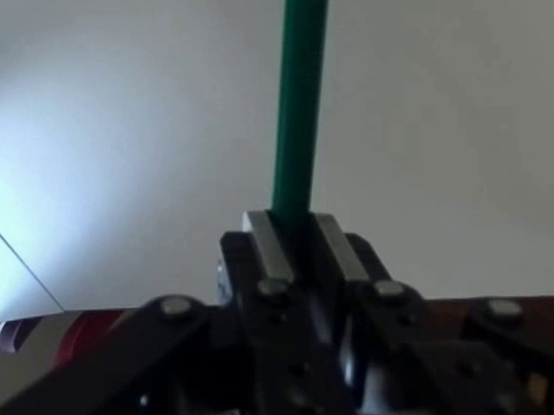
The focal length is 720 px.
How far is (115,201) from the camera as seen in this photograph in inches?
39.54

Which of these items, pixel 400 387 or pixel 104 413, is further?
pixel 400 387

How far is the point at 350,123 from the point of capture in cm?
57.3

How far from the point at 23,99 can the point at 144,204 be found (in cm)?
23.7

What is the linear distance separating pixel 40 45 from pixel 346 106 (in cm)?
44.4

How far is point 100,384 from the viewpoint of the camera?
0.10 m

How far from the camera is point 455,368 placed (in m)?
0.11

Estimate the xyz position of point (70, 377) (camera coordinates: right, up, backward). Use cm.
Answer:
(-2.9, -2.4, -10.1)

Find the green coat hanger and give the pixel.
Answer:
[307, 20]

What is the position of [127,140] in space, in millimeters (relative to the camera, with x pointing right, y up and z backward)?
(-178, 80, -847)

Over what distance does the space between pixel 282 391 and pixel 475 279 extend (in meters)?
0.53

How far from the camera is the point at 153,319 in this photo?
0.12 meters

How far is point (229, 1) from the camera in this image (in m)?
0.56

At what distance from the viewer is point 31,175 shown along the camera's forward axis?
117.5cm

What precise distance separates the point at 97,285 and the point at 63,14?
715 mm

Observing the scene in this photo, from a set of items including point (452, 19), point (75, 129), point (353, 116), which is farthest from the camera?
point (75, 129)

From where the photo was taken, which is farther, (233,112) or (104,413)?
(233,112)

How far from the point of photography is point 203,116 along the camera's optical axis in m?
0.71
